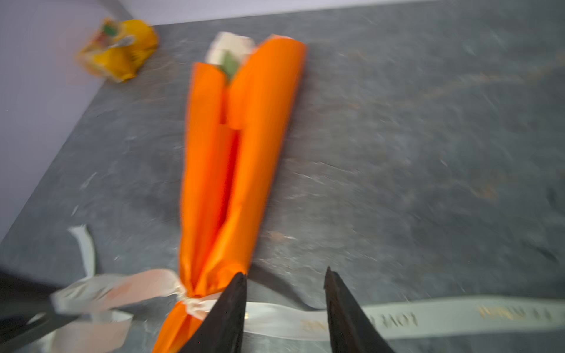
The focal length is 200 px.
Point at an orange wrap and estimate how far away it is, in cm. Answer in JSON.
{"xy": [238, 114], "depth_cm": 26.1}
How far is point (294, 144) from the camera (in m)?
0.299
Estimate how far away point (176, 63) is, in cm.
45.6
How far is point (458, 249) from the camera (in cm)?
20.5
